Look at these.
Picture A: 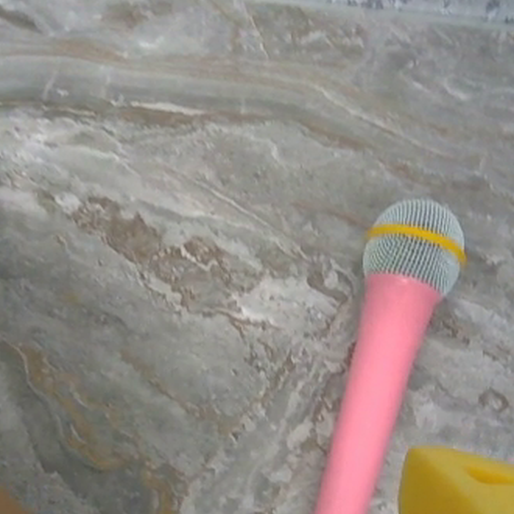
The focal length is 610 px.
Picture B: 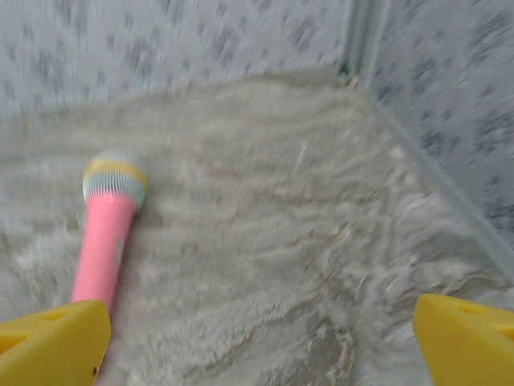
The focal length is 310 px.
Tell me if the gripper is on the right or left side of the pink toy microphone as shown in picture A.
left
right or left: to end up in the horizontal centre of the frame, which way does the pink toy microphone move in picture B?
right
